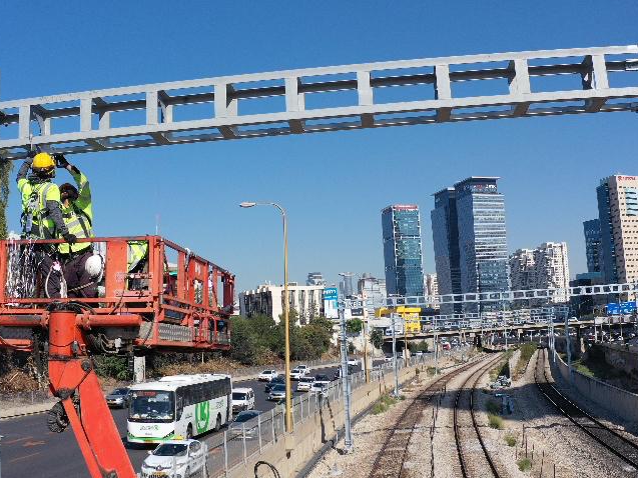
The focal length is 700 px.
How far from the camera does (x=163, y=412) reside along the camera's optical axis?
29616 mm

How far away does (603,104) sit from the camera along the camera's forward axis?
28.7 ft

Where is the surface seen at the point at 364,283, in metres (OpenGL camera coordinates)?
(2.53, -2.51, -39.49)

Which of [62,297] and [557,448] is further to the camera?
[557,448]

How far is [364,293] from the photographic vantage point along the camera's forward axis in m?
37.7

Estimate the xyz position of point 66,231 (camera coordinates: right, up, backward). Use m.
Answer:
(-2.96, 0.09, -8.17)

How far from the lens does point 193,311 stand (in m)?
9.26

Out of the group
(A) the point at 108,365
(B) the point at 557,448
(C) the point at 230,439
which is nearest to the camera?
(C) the point at 230,439

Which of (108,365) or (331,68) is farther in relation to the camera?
(108,365)

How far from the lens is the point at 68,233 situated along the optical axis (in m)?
8.19

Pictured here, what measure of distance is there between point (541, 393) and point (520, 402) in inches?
268

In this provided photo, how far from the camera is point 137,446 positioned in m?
29.9

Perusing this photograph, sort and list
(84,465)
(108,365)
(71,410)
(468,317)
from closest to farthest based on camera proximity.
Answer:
(71,410), (84,465), (108,365), (468,317)

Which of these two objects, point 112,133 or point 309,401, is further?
point 309,401

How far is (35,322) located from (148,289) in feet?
4.52

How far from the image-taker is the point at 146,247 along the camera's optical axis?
851 centimetres

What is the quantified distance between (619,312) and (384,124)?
40.0 meters

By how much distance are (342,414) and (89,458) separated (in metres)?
30.7

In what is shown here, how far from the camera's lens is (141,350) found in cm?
861

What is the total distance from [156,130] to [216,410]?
95.5 ft

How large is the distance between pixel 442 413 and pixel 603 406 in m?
11.0

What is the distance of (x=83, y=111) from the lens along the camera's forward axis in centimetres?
829

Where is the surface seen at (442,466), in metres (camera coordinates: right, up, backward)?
(4.84, -8.97, -27.67)
